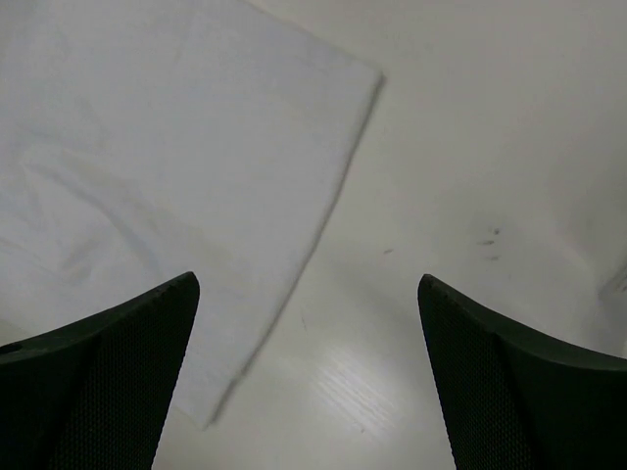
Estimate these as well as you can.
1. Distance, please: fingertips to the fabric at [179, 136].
roughly 0.240 metres
